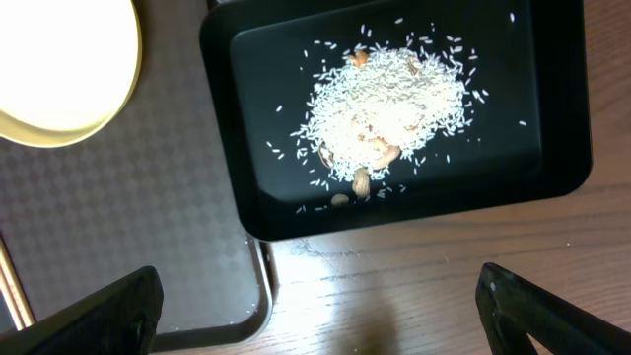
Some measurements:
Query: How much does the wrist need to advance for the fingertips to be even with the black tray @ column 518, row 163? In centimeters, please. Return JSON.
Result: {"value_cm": 18.3}
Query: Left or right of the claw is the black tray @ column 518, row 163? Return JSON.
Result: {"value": "right"}
